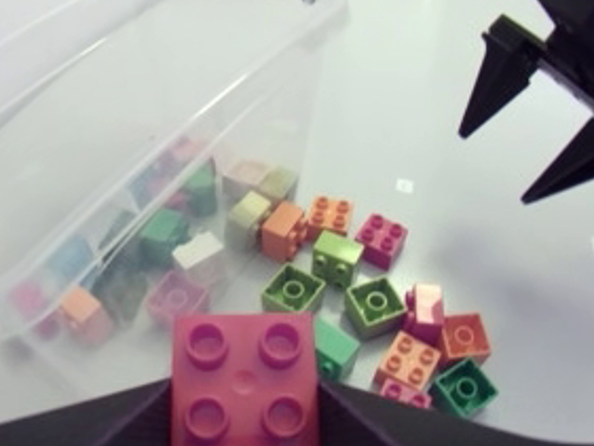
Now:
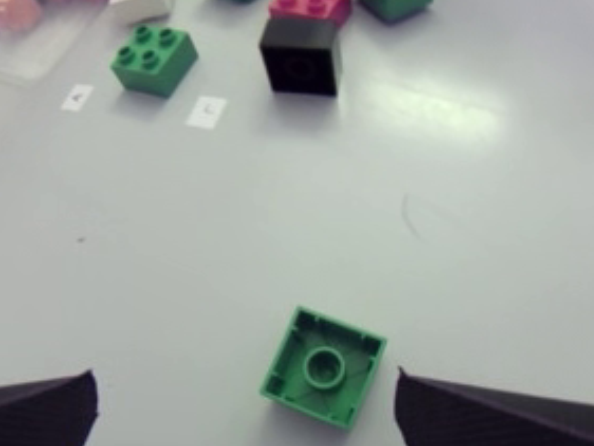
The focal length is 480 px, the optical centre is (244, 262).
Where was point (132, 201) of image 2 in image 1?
out of view
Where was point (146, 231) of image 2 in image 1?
out of view
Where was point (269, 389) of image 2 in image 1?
out of view
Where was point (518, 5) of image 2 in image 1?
[549, 393]
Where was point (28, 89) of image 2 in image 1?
hidden
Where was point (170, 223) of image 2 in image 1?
out of view
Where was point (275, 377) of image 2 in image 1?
out of view
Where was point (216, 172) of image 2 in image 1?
out of view
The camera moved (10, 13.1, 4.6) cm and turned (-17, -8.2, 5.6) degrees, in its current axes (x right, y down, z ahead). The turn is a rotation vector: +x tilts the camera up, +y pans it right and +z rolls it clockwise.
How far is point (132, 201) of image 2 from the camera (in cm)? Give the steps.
In image 1: out of view, so can't triangulate
Depth by eye ≈ 21.4 cm
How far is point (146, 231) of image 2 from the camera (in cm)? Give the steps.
In image 1: out of view, so can't triangulate
Depth by eye ≈ 20.7 cm
